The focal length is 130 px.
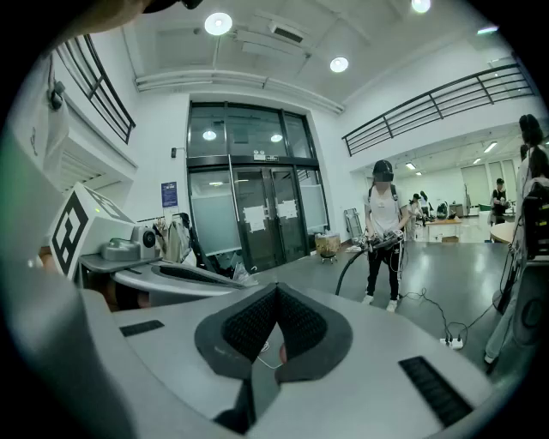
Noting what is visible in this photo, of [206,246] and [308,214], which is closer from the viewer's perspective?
[206,246]

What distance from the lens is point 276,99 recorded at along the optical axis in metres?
2.92

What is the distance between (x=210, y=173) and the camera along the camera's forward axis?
8.385 ft

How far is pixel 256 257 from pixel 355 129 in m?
4.89

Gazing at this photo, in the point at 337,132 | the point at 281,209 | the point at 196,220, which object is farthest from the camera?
the point at 337,132

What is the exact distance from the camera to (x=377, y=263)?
1.15 meters

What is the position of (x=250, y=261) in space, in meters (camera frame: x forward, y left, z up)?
(2.782, 0.595, -0.937)

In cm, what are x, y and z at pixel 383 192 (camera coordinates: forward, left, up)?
(96.6, -96.9, 24.2)

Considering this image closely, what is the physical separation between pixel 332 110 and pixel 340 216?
12.630 ft

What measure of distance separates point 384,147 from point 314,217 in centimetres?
289.7

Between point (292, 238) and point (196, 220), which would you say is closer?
point (196, 220)

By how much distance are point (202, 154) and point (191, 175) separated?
52.9 centimetres

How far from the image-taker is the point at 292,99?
3128 mm

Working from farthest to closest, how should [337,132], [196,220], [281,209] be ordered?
[337,132], [281,209], [196,220]

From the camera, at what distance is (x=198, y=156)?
2.41 m

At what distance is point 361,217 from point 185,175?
5.07 metres

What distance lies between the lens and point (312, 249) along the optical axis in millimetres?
3458

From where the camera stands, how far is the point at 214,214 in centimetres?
256.1

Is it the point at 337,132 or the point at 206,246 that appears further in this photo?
the point at 337,132

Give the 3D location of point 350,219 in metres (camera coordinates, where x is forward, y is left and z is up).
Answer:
(3.591, -2.213, 0.003)

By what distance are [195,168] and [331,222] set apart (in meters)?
3.73

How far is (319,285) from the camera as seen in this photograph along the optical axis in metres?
1.90

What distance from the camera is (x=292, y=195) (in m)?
3.28
